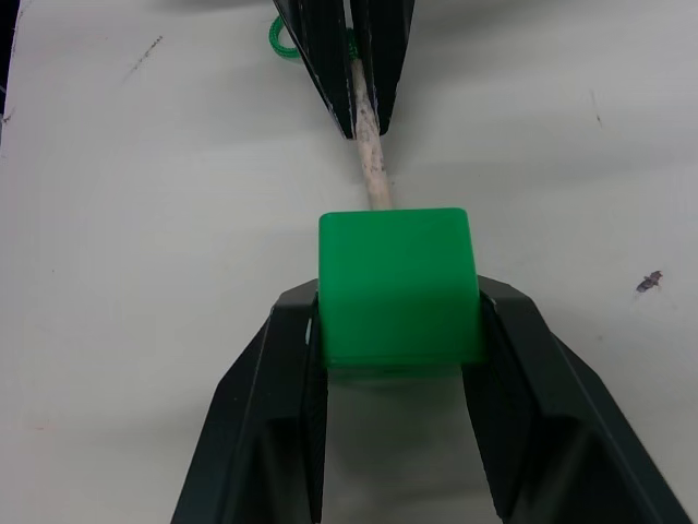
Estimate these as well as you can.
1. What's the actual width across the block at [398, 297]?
Around 2.7 cm, I'd say.
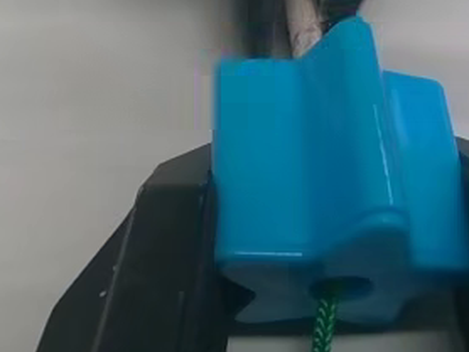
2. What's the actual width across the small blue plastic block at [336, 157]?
Around 3.0 cm, I'd say.
